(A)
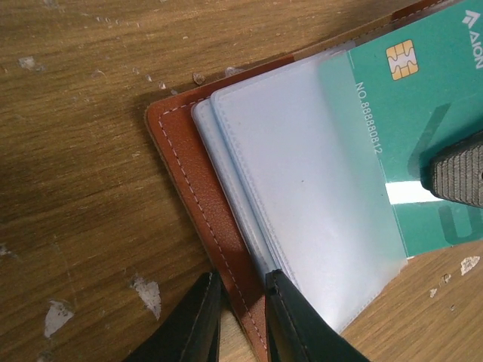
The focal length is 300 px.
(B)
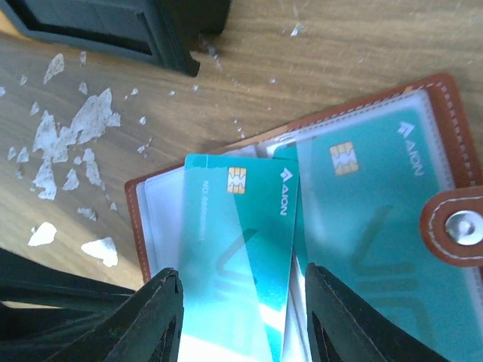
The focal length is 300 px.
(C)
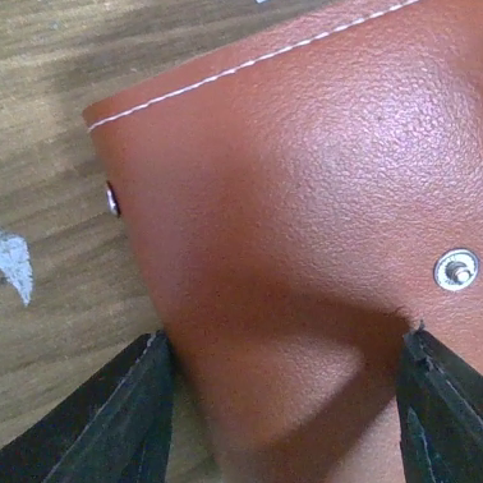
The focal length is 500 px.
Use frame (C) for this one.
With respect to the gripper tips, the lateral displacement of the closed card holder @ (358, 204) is 1.2 cm to the right.
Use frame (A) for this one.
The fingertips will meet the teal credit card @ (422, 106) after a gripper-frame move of 6.2 cm to the right, 5.3 cm up and 3.1 cm forward.
